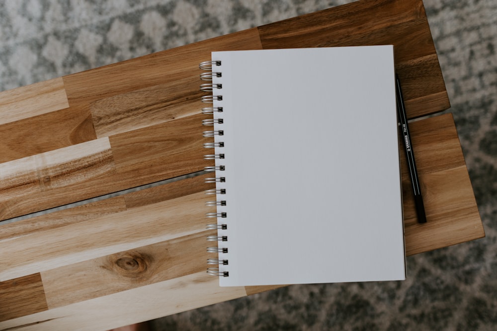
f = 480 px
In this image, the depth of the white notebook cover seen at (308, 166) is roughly 503 mm.
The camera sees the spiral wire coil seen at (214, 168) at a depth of 508 mm.
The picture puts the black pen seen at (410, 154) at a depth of 519 mm.
